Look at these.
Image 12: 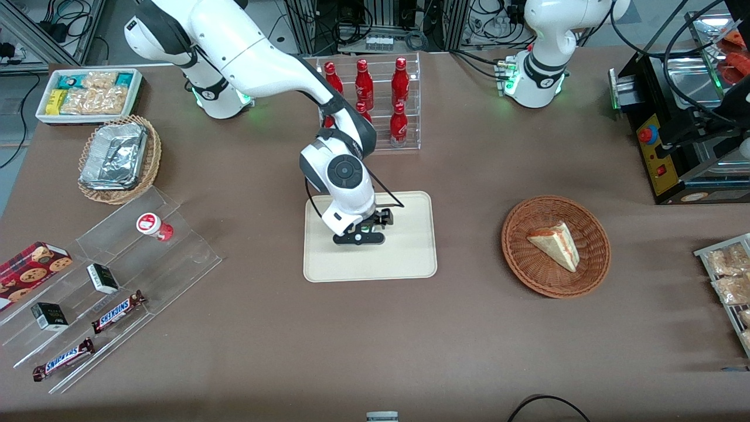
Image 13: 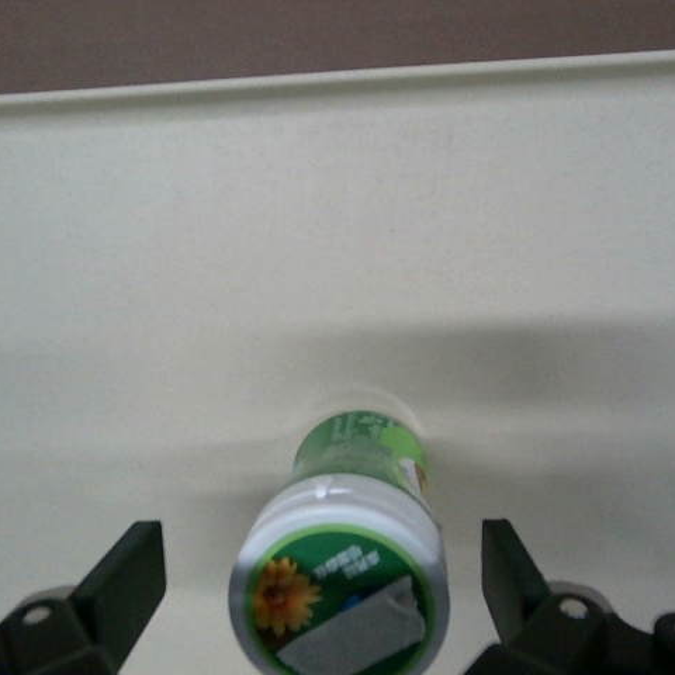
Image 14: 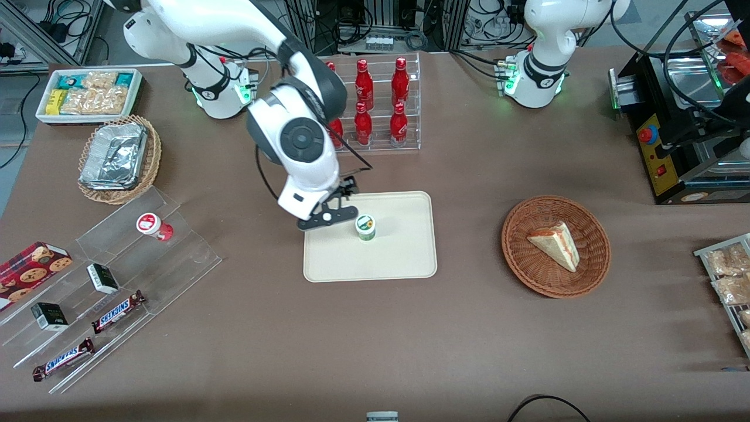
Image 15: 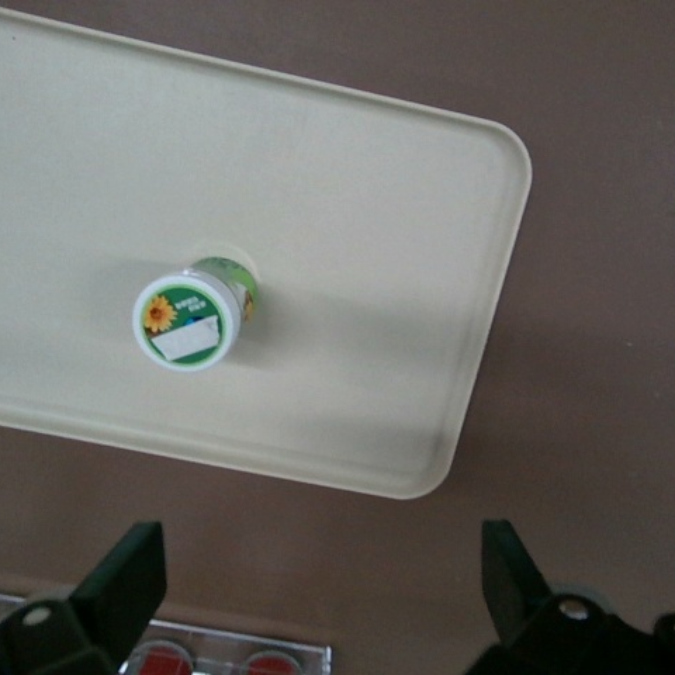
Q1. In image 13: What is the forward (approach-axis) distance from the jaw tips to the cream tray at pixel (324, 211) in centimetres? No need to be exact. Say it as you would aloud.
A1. six centimetres

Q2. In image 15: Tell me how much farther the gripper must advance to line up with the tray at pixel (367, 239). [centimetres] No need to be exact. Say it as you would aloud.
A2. twenty-two centimetres

